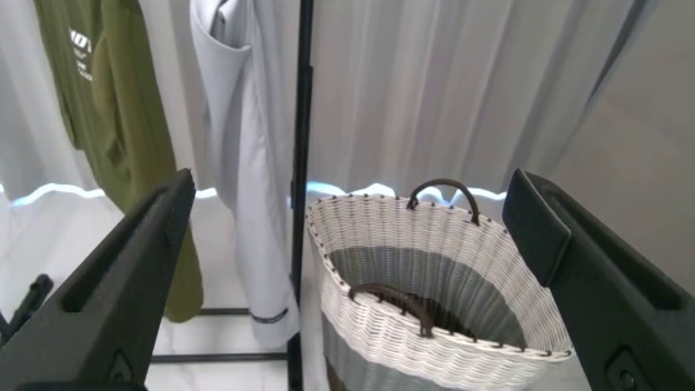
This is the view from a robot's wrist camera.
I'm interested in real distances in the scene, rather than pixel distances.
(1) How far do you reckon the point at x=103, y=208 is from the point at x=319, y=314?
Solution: Around 86.8 centimetres, point to point.
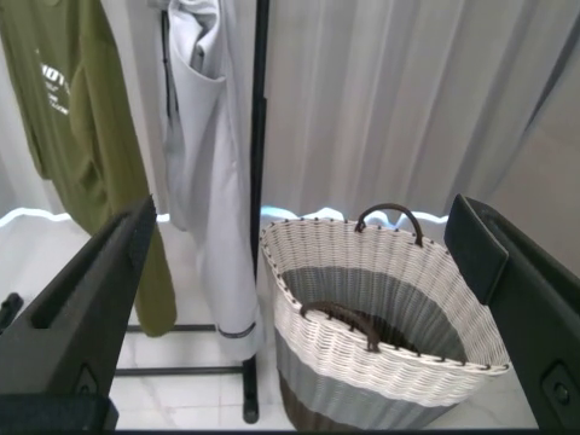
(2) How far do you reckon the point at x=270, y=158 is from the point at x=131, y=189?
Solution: Around 91.7 centimetres, point to point.
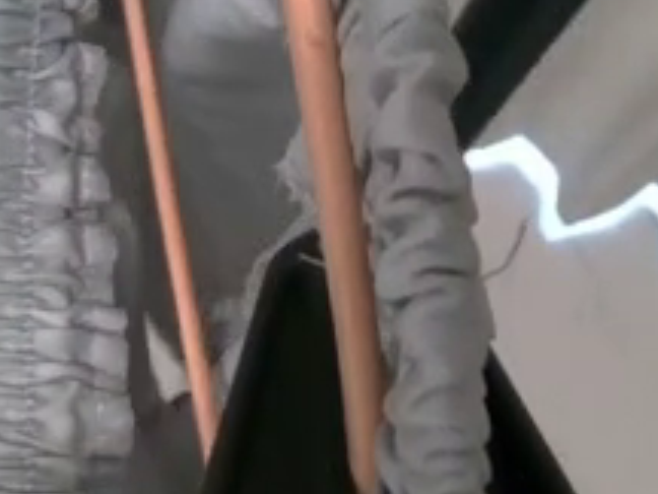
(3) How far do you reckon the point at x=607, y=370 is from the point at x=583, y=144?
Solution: Around 30.1 centimetres, point to point.
